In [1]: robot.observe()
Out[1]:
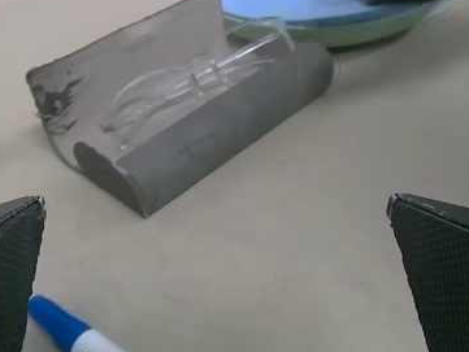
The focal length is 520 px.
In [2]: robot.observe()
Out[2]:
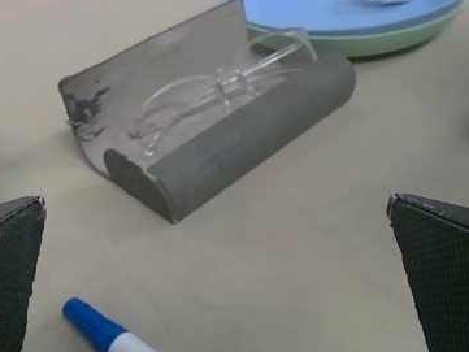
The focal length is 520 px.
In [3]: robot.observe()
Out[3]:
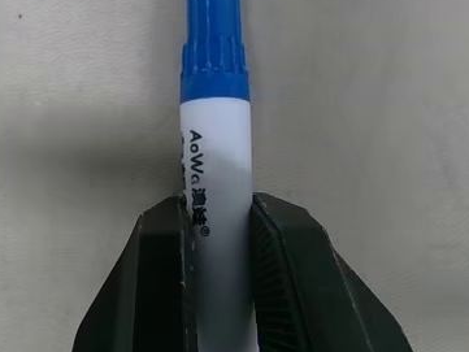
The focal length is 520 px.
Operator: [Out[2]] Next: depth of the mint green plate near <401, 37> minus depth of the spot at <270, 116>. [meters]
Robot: 0.072 m
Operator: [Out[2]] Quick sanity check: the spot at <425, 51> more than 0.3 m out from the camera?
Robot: yes
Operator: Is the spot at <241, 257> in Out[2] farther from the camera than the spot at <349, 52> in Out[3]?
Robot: yes
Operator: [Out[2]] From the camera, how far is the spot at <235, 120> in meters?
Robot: 0.282 m
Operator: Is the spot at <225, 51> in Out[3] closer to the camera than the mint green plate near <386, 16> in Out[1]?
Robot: yes
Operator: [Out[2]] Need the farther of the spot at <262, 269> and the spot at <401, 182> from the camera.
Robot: the spot at <401, 182>
